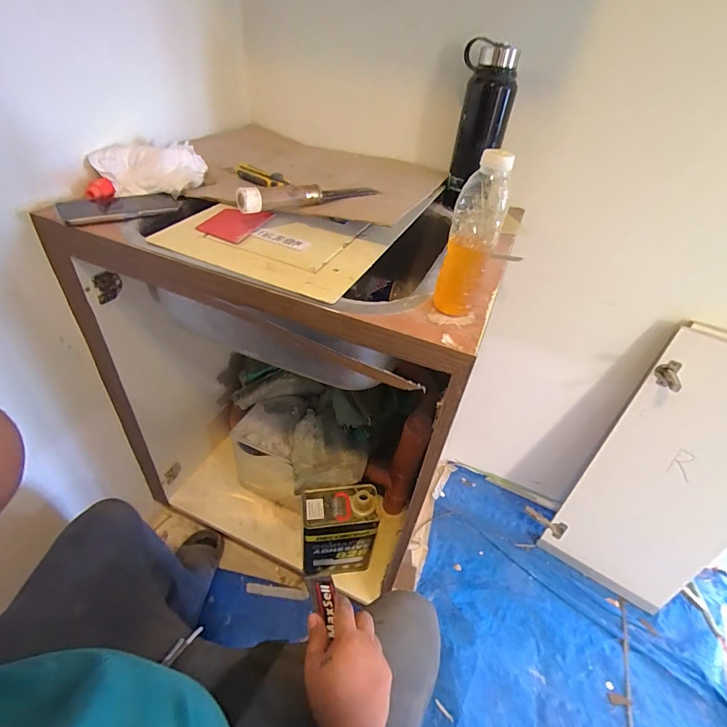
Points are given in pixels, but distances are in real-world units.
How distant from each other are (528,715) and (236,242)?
115.0 cm

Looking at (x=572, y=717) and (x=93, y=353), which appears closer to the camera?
(x=93, y=353)

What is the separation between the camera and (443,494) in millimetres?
1283

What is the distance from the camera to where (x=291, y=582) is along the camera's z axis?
3.414ft

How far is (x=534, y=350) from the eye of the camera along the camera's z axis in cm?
100.7

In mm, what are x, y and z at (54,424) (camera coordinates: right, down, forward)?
(-610, 120, 779)

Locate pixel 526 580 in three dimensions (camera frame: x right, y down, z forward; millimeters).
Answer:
(456, 607, 1104)

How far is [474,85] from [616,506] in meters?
1.024

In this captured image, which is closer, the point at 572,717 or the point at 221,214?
the point at 221,214

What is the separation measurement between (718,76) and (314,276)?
77.9 centimetres

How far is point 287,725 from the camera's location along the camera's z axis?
1.334 feet

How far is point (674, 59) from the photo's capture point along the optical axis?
67.6cm

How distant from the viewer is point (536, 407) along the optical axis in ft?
3.505

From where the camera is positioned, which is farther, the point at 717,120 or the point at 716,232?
the point at 716,232

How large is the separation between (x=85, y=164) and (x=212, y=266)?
0.354m

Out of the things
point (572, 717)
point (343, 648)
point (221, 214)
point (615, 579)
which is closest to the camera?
point (343, 648)

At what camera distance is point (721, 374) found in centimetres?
79.5

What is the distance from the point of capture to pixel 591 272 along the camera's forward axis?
91.0 centimetres

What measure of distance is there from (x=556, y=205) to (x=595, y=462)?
2.132ft

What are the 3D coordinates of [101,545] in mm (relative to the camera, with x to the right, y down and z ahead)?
(-393, 273, 590)

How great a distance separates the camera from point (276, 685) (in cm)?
43.6

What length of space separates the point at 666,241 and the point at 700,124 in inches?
8.29

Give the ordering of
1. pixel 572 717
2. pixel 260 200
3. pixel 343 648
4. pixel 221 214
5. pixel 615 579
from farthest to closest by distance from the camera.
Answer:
pixel 615 579 → pixel 572 717 → pixel 221 214 → pixel 260 200 → pixel 343 648
